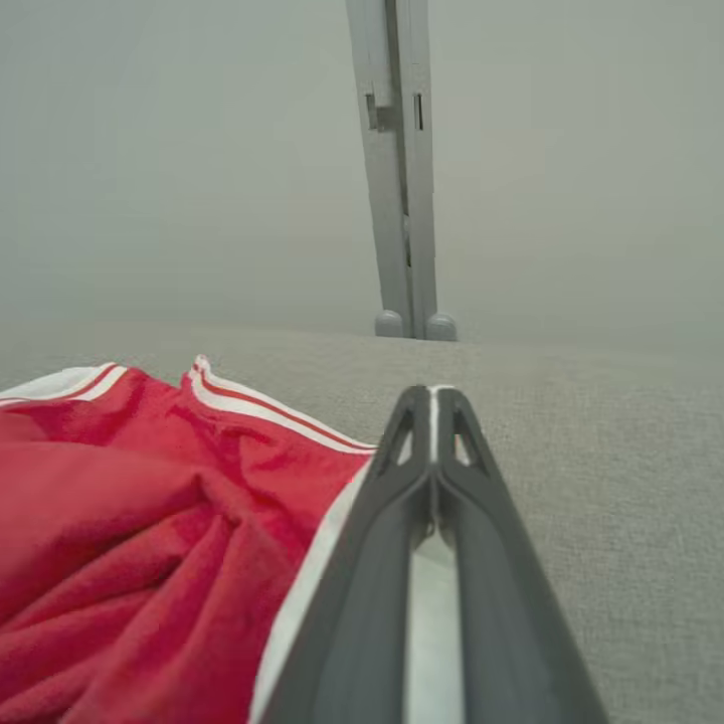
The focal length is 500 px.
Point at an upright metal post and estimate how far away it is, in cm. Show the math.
Position in the image: (393, 173)
Endpoints: (366, 172), (433, 166)
Span in the image = √((433 - 366)² + (172 - 166)²) = 67 px
True span ≈ 7.9 cm
Depth = focal length · true span / span in the image = 500 · 7.9 / 67 = 59.0 cm
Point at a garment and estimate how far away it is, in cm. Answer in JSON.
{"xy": [23, 522], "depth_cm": 15.0}
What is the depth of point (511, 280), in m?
0.61
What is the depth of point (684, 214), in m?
0.54
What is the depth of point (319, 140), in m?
0.57
